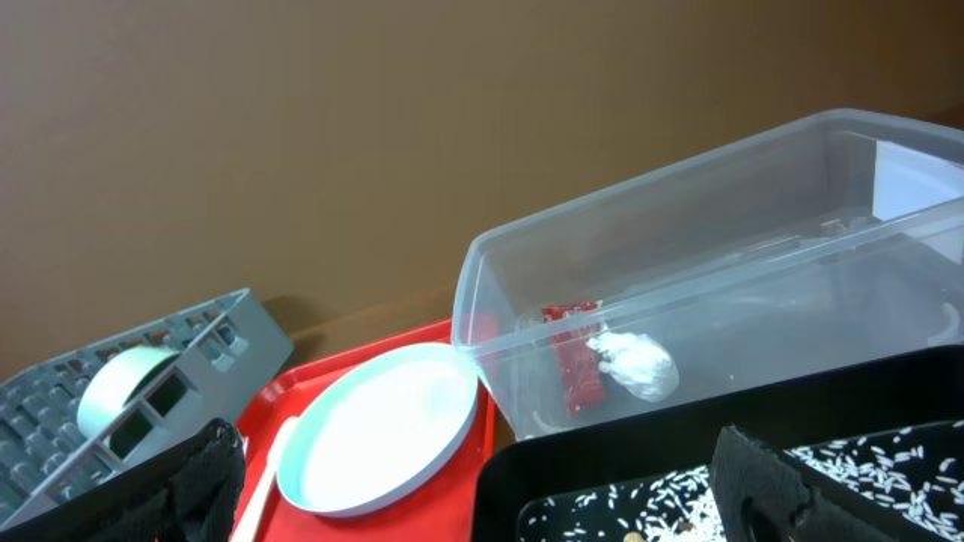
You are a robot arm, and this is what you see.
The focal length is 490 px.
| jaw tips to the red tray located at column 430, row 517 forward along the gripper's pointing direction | 0.153 m |
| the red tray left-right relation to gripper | left |
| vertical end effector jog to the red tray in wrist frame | 0.212 m down |
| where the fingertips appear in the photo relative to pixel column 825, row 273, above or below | below |
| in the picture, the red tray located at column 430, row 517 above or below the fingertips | below |
